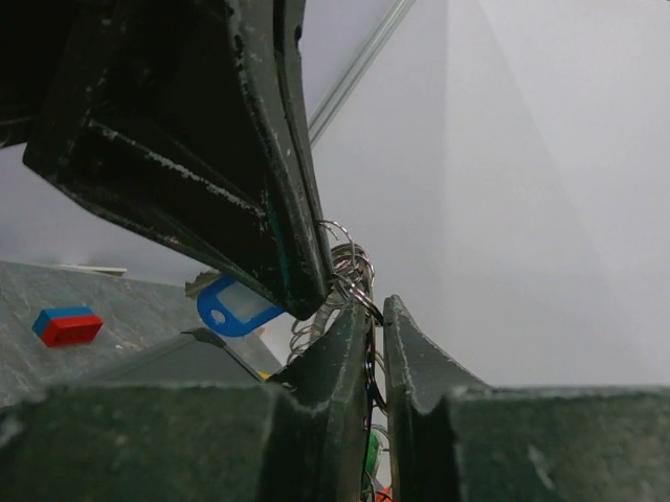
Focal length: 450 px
| the red-and-blue toy brick grasp width | 4.8 cm |
| the red-and-blue toy brick depth from viewpoint | 57.4 cm |
